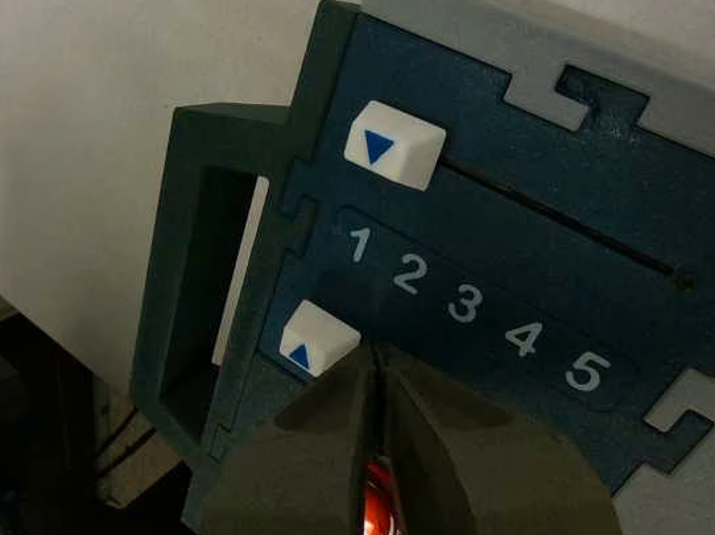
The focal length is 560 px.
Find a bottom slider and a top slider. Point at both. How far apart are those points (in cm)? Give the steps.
Bottom slider: pixel (319, 337), depth ≈ 14.1 cm
Top slider: pixel (396, 146), depth ≈ 11.0 cm
Offset in the image plane ≈ 4.4 cm
Depth offset = 14.1 - 11.0 = 3.1 cm
Total distance = √(offset in the image plane² + depth offset²) = √(4.4² + 3.1²) = 5.4 cm
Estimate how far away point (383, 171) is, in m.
0.11
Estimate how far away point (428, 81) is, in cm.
11.8
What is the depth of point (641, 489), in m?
0.12
